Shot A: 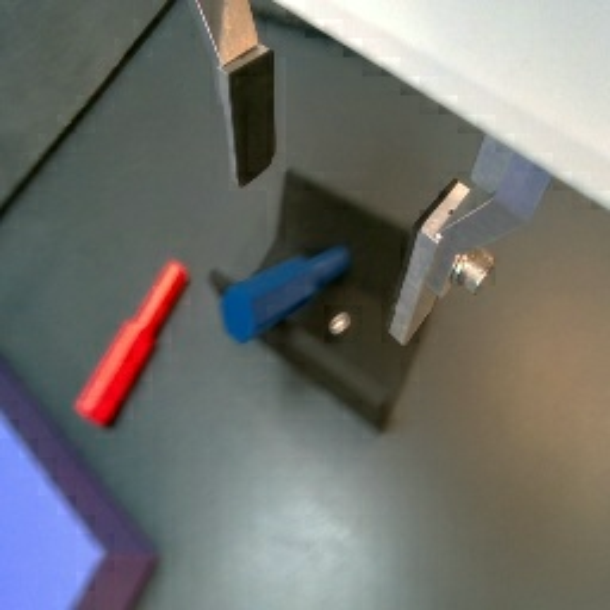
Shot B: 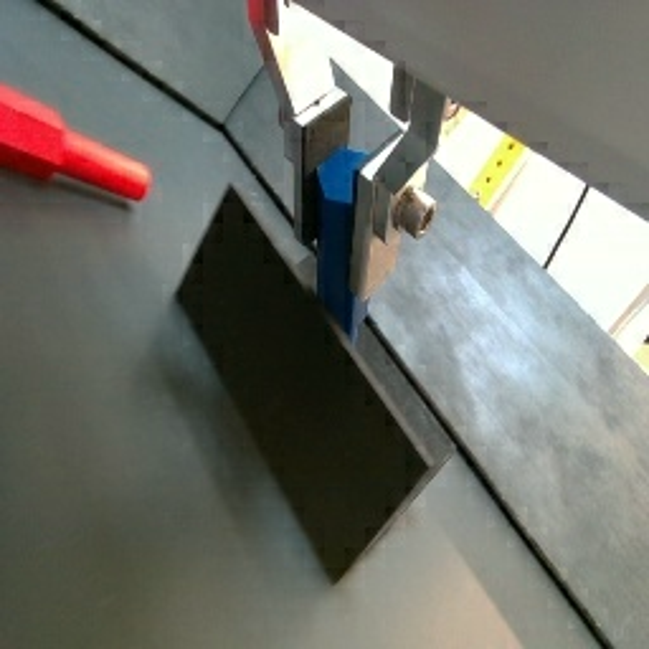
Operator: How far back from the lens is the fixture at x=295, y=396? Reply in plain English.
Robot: The range from the camera to the fixture at x=295, y=396 is 5.9 in.
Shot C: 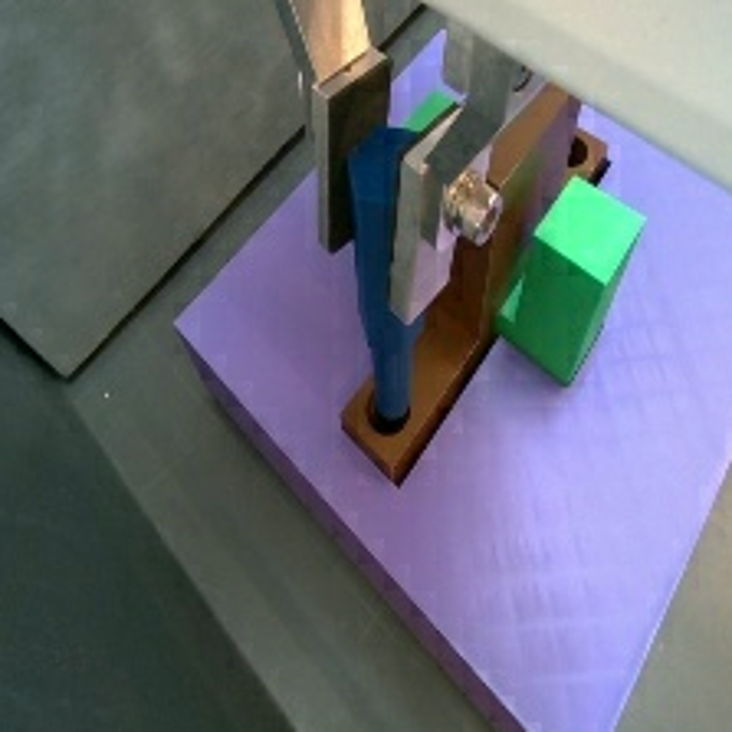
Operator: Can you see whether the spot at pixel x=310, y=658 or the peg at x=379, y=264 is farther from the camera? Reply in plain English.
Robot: Ranking the spot at pixel x=310, y=658 and the peg at x=379, y=264 by depth, the farther comes out as the spot at pixel x=310, y=658.
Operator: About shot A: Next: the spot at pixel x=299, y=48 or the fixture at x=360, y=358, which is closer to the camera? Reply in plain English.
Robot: The nearer to the camera, of the spot at pixel x=299, y=48 and the fixture at x=360, y=358, is the fixture at x=360, y=358.
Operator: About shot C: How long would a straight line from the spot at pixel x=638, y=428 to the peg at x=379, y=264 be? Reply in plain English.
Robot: Between the spot at pixel x=638, y=428 and the peg at x=379, y=264, the distance is 5.5 in.
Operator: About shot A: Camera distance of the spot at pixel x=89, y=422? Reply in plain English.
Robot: In camera coordinates, the spot at pixel x=89, y=422 has a depth of 10.6 in.
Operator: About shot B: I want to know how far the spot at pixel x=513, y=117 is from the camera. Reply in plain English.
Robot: The depth at the spot at pixel x=513, y=117 is 2.6 in.
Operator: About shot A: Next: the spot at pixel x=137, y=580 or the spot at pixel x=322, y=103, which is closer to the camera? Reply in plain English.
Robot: Between the spot at pixel x=322, y=103 and the spot at pixel x=137, y=580, the nearer to the camera turns out to be the spot at pixel x=137, y=580.
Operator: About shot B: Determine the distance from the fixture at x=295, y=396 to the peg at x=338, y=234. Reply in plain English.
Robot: In the real scene, the fixture at x=295, y=396 and the peg at x=338, y=234 are separated by 1.9 in, point to point.
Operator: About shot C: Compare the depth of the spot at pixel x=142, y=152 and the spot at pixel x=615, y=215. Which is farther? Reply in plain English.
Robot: Given the spot at pixel x=142, y=152 and the spot at pixel x=615, y=215, the farther one from the lens is the spot at pixel x=142, y=152.
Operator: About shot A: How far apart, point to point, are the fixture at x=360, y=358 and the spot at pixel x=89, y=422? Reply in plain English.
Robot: As the crow flies, the fixture at x=360, y=358 to the spot at pixel x=89, y=422 is 7.8 in.
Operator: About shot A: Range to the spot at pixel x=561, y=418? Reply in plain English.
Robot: Measured from the camera, the spot at pixel x=561, y=418 is 8.3 in away.
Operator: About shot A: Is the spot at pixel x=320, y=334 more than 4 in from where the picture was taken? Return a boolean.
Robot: true
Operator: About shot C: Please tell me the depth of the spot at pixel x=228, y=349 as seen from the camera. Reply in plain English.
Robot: Seen from the camera, the spot at pixel x=228, y=349 lies at a depth of 9.9 in.
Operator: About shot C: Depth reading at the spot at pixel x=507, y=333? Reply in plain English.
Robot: The estimated depth of the spot at pixel x=507, y=333 from the camera is 9.4 in.
